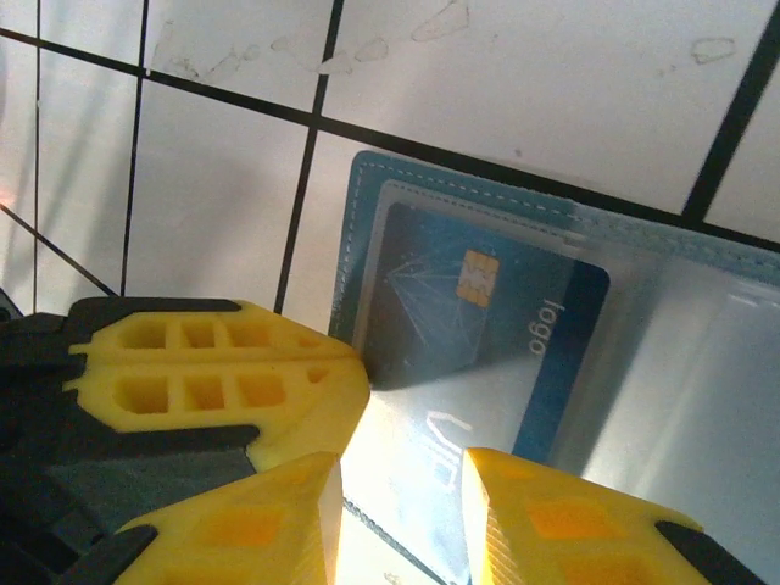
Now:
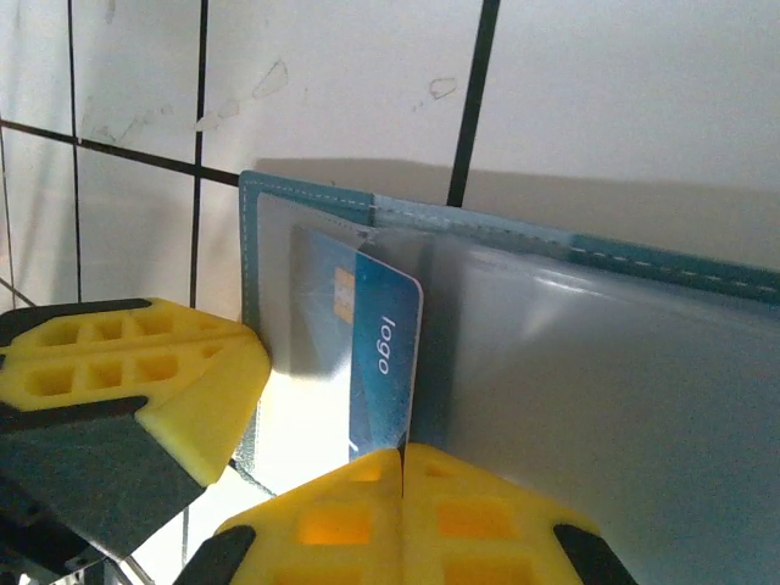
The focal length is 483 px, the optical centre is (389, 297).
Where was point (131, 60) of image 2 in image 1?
out of view
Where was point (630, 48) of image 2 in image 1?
out of view
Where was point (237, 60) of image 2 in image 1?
out of view
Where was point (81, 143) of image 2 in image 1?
[149, 75]
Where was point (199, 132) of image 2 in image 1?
[323, 75]
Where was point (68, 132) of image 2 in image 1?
[133, 61]
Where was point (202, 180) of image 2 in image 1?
[320, 133]
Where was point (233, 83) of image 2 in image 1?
[384, 20]
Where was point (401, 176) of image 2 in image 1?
[624, 154]
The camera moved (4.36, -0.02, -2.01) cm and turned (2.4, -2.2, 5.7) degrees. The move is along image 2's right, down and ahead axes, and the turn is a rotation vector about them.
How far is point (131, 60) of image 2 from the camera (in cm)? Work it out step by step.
Match in image 1: out of view, so can't triangulate
Depth by eye ≈ 17.8 cm
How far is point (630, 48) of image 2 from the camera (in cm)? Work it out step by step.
Match in image 1: out of view, so can't triangulate
Depth by eye ≈ 8.1 cm
